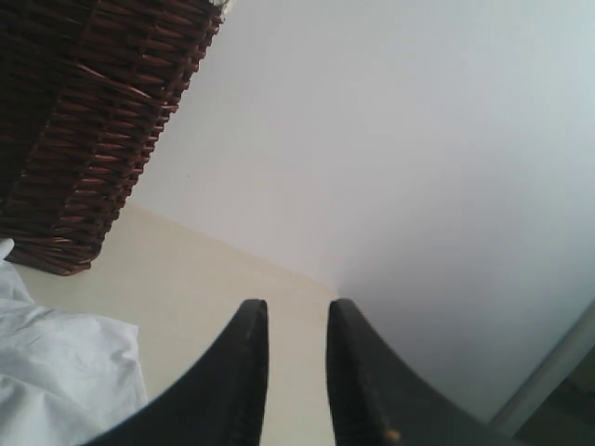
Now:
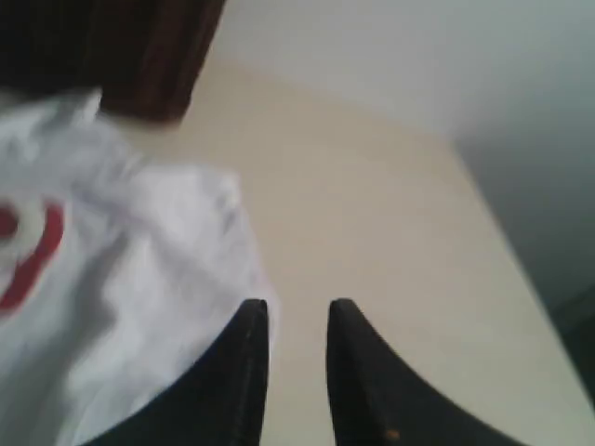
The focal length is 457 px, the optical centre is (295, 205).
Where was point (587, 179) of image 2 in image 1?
[455, 322]
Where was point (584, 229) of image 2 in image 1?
[461, 368]
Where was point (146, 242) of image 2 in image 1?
[44, 387]
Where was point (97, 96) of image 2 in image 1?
[7, 245]
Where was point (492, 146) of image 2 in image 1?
[374, 292]
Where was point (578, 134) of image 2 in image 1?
[441, 282]
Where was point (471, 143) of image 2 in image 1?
[357, 290]
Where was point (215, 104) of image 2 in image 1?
[122, 254]
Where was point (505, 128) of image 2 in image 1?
[383, 277]
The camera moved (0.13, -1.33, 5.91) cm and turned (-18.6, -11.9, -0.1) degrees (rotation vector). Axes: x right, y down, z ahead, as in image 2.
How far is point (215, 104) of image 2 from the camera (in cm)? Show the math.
Match in image 1: (122, 254)
Lens distortion: small
Without the rotation = (122, 254) rotated by (18.6, 11.9, 0.1) degrees = (223, 105)
Disparity in x = 223 - 215 = 8 px, too small to triangulate
Depth by eye ≈ 53.7 cm
